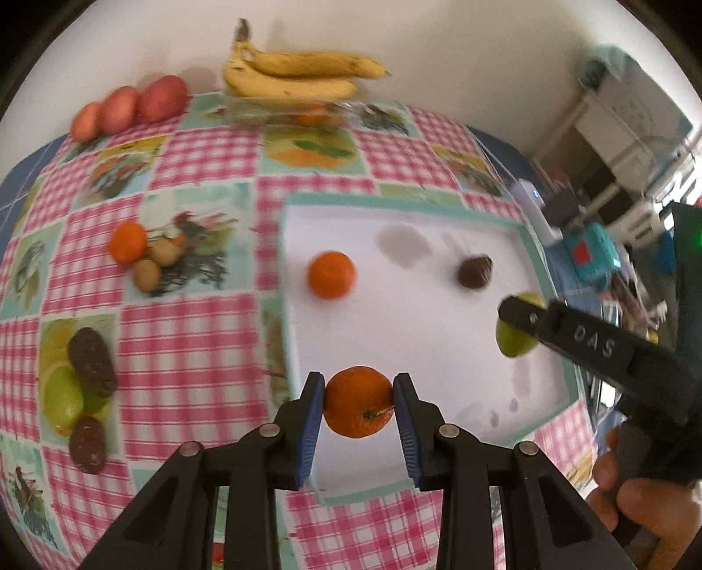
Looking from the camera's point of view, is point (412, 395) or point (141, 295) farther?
point (141, 295)

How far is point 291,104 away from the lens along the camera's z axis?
0.23m

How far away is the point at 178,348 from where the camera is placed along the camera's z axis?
166mm

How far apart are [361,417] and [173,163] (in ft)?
1.01

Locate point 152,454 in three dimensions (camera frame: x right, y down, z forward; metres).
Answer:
(-0.145, 0.104, 0.130)

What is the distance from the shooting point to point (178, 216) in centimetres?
19.9

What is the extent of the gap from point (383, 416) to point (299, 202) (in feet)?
0.58

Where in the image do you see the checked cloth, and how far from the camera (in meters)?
(198, 333), 0.174 meters

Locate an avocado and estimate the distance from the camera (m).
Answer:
(475, 272), 0.229 m

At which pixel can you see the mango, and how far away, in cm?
(513, 342), 15.7 cm

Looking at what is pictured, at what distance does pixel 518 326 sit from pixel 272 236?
7.90 inches

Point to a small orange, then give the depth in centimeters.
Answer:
(127, 242), 15.2 centimeters

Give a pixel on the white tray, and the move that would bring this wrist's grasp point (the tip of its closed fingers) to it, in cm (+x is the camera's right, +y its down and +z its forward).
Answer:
[439, 351], offset (7.1, 0.1, 8.7)

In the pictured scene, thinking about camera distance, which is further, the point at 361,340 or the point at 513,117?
the point at 513,117

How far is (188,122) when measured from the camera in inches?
9.81

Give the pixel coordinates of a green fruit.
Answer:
(64, 397)

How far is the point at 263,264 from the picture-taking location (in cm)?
20.8

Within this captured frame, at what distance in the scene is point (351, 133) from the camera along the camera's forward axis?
30.6cm

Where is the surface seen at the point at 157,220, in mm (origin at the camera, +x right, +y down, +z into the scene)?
(-184, -82, 192)

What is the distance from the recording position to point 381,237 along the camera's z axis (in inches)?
9.59

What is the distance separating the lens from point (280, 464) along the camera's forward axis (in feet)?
0.21

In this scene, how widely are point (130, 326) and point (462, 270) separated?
292mm

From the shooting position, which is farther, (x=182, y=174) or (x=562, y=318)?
(x=182, y=174)
